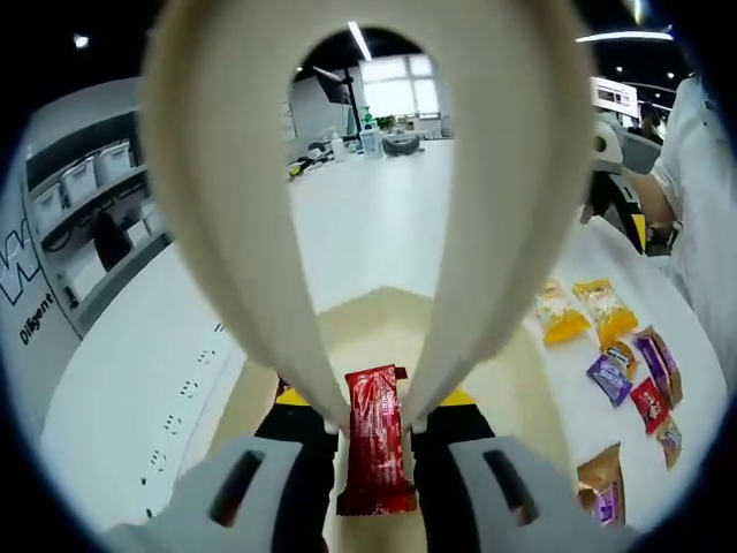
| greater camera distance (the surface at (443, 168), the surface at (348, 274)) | The surface at (443, 168) |
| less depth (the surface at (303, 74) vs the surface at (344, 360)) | The surface at (344, 360) |
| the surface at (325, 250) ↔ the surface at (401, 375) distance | 9.2 inches |
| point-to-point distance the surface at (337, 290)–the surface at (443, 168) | 22.1 inches |
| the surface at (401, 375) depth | 5.1 inches |
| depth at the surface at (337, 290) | 9.8 inches |
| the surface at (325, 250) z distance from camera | 12.9 inches |
